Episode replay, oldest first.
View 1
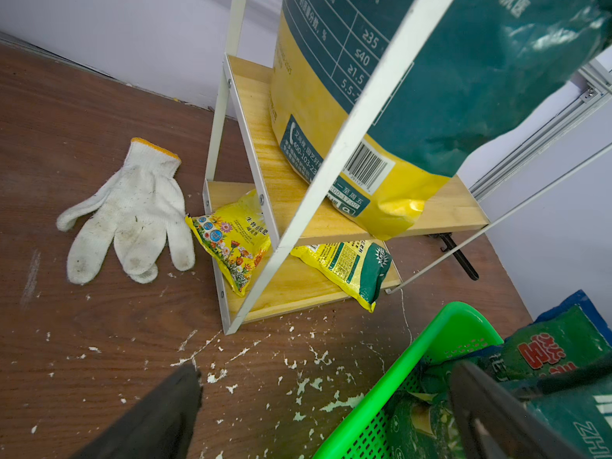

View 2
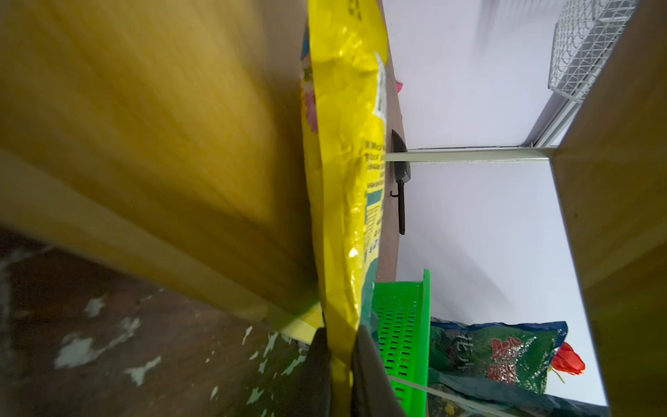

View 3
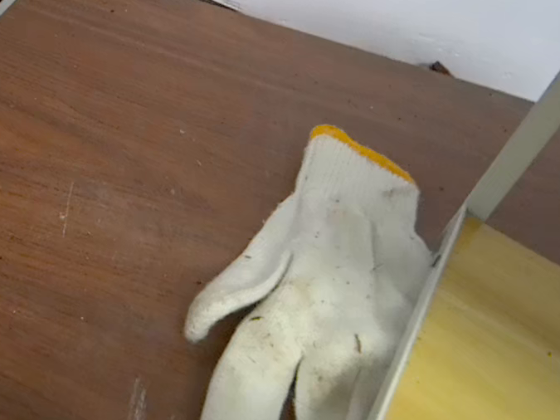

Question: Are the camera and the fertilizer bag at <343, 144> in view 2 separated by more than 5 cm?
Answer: Yes

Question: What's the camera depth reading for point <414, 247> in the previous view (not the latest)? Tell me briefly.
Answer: It's roughly 79.0 cm from the lens.

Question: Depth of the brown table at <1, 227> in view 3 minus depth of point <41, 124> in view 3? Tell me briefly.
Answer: Depth difference is -5.1 cm.

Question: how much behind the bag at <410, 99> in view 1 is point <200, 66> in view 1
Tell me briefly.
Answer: Around 37.2 cm, I think.

